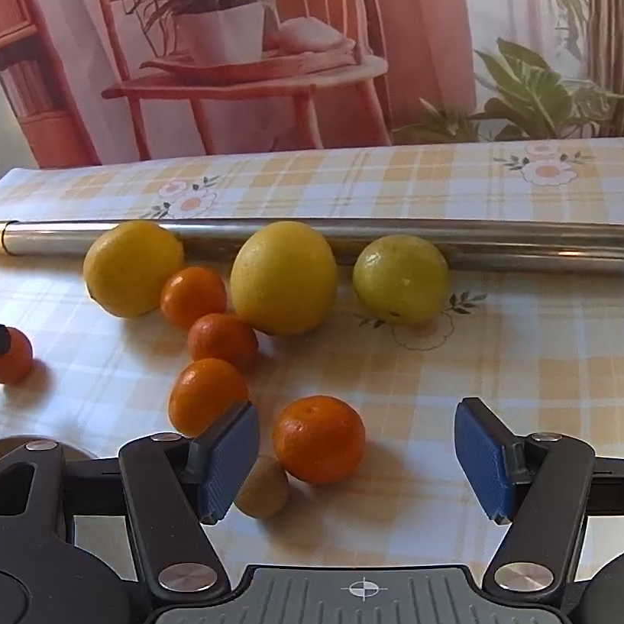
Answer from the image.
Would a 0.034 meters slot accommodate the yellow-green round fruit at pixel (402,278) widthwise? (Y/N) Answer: N
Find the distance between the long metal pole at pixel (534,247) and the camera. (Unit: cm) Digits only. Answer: 28.9
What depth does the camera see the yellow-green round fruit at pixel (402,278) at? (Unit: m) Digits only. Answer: 0.270
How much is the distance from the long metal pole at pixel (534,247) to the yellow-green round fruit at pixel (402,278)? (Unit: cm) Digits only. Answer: 7.5
